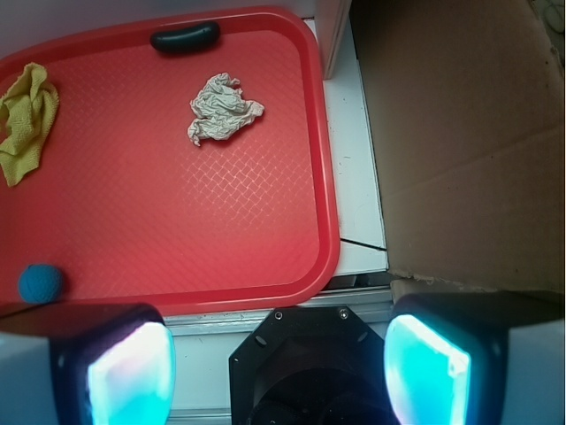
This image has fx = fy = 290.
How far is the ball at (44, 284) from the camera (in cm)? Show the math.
Actual size ≈ 4.2 cm
Edges: (18, 284), (63, 284)
Apparent size = 63 − 18 = 45 px
Depth = focal length × actual size ÷ apparent size = 290 × 4.2 ÷ 45 = 27.1 cm
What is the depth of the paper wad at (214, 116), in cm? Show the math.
Actual size ≈ 7.0 cm
Edges: (191, 140), (241, 91)
Apparent size = √((241 − 191)² + (140 − 91)²) = 70 px
Depth = focal length × actual size ÷ apparent size = 290 × 7.0 ÷ 70 = 29.0 cm
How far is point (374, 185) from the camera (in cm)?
29.3
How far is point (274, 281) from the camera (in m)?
0.29
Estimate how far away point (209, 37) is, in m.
0.29
